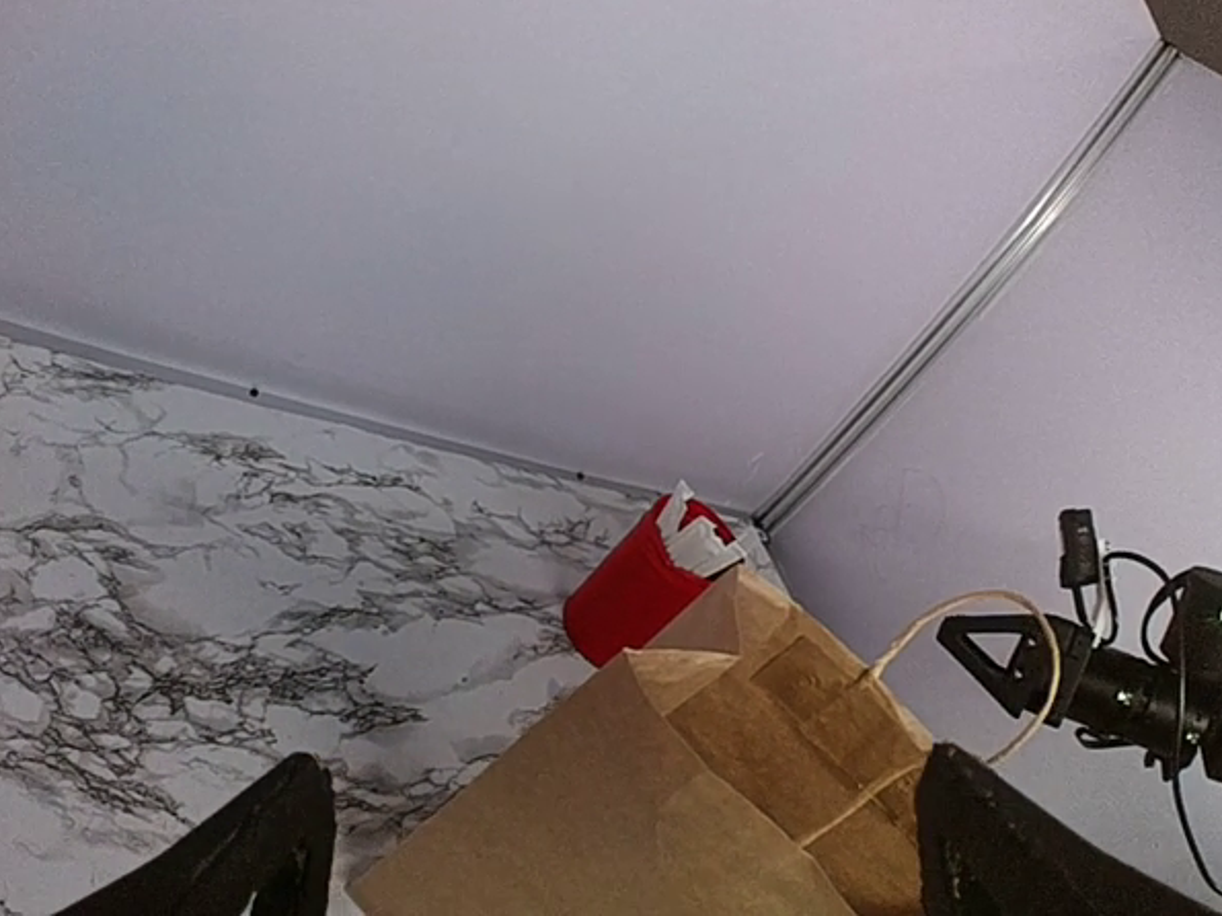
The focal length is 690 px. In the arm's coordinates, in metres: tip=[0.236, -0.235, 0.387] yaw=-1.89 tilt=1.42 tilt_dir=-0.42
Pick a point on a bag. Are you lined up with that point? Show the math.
Bag: at (697, 818)
Where the gripper would land, going straight down: below the picture
Error right in the picture ≈ 0.092 m
Error up in the picture ≈ 0.052 m
Picture right, in the arm's axes = (cos(yaw), sin(yaw)) = (cos(-1.89), sin(-1.89)) = (-0.314, -0.949)
Picture up, in the arm's axes = (-sin(yaw), cos(yaw)) = (0.949, -0.314)
Move = error right × picture right + error up × picture up = 0.092 × (-0.314, -0.949) + 0.052 × (0.949, -0.314) = (0.020, -0.104) m
New position = tip + move = (0.236, -0.235) + (0.020, -0.104) = (0.256, -0.339) m
Distance to move = √(0.020² + (-0.104)²) = 0.106 m
Lined up (within 0.02 m)? 0.106 ≥ 0.02, so no
